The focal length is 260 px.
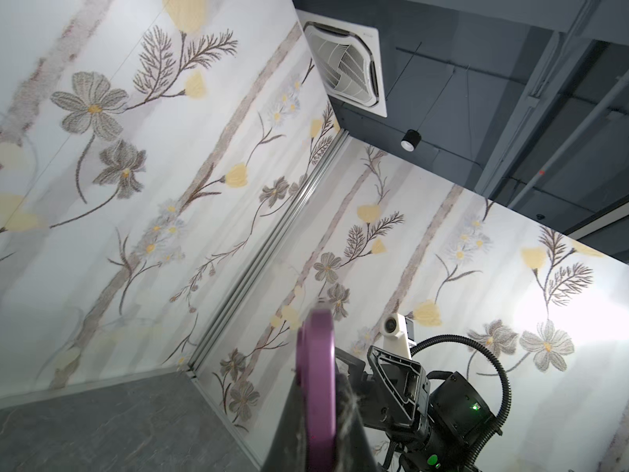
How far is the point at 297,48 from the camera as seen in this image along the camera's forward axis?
672 mm

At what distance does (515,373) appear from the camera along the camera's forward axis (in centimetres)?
64.6

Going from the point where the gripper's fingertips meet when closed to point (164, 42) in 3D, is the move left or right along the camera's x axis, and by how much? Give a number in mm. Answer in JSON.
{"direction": "left", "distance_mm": 260}

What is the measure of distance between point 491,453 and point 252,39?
1.049 m

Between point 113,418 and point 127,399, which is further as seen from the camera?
point 127,399

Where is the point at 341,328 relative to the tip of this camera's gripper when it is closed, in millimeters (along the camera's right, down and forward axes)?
(83, 216, 720)

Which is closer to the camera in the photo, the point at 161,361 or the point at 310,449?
the point at 310,449

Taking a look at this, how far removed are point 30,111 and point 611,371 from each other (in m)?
1.191

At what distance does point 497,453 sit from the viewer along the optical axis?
0.619m

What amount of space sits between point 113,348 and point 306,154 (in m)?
0.735

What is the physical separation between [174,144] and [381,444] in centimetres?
83.0

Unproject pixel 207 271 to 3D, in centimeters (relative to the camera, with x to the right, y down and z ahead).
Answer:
(-32.0, 9.8, 80.5)

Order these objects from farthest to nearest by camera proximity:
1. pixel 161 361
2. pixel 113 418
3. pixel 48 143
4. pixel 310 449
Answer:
pixel 161 361 → pixel 113 418 → pixel 48 143 → pixel 310 449

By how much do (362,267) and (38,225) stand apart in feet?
2.400

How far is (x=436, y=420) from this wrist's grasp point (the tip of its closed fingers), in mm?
357

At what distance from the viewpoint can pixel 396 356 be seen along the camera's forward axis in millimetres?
311

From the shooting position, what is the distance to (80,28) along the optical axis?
1.229 ft

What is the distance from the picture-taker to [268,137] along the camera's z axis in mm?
736

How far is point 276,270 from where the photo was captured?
0.933 metres

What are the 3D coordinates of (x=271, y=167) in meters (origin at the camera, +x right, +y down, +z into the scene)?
(-0.127, -0.195, 0.801)

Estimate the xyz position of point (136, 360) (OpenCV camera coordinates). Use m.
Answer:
(-0.486, 0.318, 0.737)

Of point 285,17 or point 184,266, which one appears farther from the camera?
point 184,266

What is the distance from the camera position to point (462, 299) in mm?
725

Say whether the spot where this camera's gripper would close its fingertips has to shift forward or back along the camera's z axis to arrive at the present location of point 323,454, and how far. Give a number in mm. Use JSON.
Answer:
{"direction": "back", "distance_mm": 29}

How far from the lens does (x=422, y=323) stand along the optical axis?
743 millimetres

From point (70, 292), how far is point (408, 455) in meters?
0.646

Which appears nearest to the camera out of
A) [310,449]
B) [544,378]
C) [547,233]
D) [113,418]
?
[310,449]
